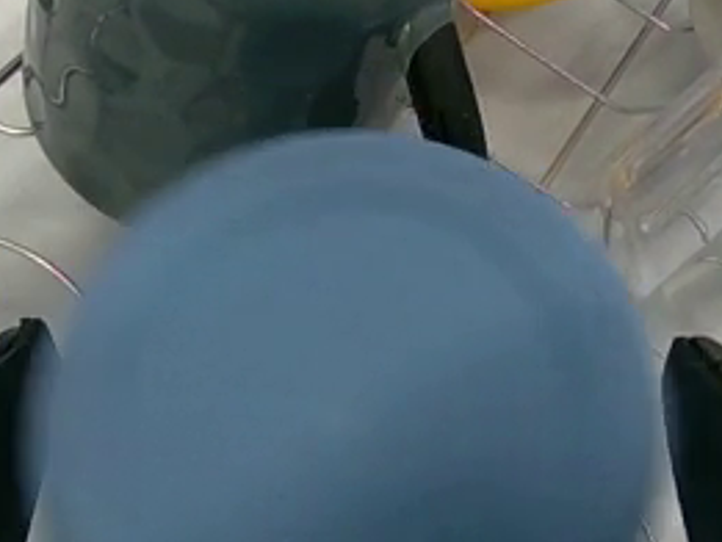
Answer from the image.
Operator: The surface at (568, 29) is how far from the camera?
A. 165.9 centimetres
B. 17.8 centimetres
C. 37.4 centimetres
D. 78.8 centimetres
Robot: C. 37.4 centimetres
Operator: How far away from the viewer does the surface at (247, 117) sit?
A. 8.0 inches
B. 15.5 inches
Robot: A. 8.0 inches
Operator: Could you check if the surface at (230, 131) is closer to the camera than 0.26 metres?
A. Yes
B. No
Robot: A. Yes
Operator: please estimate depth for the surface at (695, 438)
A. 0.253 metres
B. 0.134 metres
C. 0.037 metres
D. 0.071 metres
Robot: B. 0.134 metres
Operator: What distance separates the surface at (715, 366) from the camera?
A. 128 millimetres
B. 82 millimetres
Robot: A. 128 millimetres
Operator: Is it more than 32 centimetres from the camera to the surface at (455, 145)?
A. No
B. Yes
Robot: A. No
